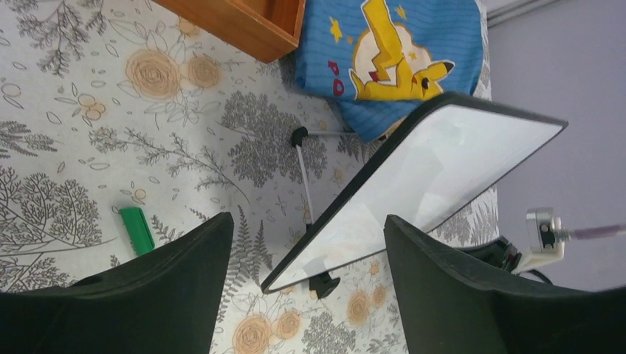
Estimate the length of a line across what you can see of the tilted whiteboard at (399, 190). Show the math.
True size ≈ 22.3 cm
Endpoints: (272, 288), (507, 107)
Apparent size = √((507 − 272)² + (288 − 107)²) = 297 px
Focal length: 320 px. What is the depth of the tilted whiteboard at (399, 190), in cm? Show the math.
Depth = focal length × true size ÷ apparent size = 320 × 22.3 ÷ 297 = 24.0 cm
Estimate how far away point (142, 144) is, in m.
0.23
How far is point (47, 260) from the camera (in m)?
0.19
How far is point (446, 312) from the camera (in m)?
0.08
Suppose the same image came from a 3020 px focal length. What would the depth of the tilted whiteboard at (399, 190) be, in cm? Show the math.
Depth = focal length × true size ÷ apparent size = 3020 × 22.3 ÷ 297 = 226.8 cm
